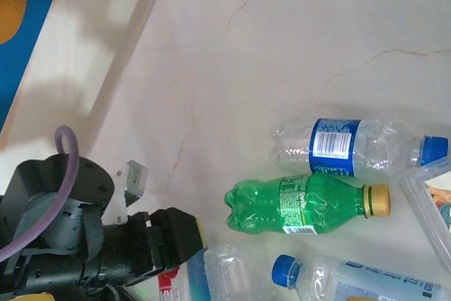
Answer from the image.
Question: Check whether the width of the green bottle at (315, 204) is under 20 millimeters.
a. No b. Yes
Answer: a

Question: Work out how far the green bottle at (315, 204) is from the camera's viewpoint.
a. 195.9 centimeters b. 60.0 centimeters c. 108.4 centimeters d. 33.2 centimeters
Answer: d

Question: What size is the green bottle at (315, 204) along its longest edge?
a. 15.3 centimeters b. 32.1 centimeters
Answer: a

